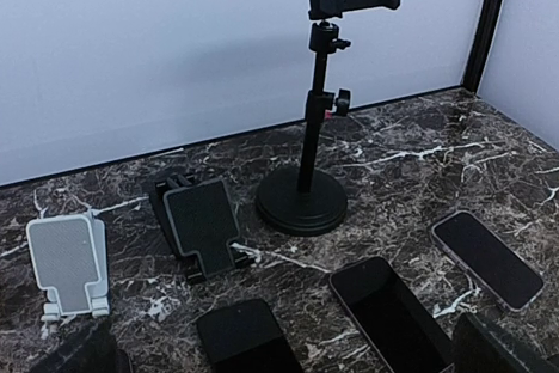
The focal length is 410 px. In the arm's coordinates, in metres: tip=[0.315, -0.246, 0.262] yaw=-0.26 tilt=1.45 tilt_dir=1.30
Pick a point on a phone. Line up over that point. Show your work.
Phone: pixel (412, 344)
Going straight down, the gripper lands: below the picture
Gap right in the picture ≈ 0.139 m
Gap up in the picture ≈ 0.129 m
Picture right, in the arm's axes = (cos(yaw), sin(yaw)) = (cos(-0.26), sin(-0.26)) = (0.966, -0.257)
Picture up, in the arm's axes = (-sin(yaw), cos(yaw)) = (0.257, 0.966)
Move = gap right × picture right + gap up × picture up = 0.139 × (0.966, -0.257) + 0.129 × (0.257, 0.966) = (0.167, 0.089) m
New position = tip + move = (0.315, -0.246) + (0.167, 0.089) = (0.482, -0.157) m
Distance to move = √(0.167² + 0.089²) = 0.189 m
Lined up before the move (within 0.02 m)? 0.189 ≥ 0.02, so no
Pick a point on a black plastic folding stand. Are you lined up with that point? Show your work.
Black plastic folding stand: pixel (195, 213)
Going straight down, the gripper lands: below the picture
Gap right in the picture ≈ -0.074 m
Gap up in the picture ≈ 0.245 m
Picture right, in the arm's axes = (cos(yaw), sin(yaw)) = (cos(-0.26), sin(-0.26)) = (0.966, -0.257)
Picture up, in the arm's axes = (-sin(yaw), cos(yaw)) = (0.257, 0.966)
Move = gap right × picture right + gap up × picture up = -0.074 × (0.966, -0.257) + 0.245 × (0.257, 0.966) = (-0.009, 0.256) m
New position = tip + move = (0.315, -0.246) + (-0.009, 0.256) = (0.306, 0.010) m
Distance to move = √((-0.009)² + 0.256²) = 0.256 m
Lined up (within 0.02 m)? 0.256 ≥ 0.02, so no
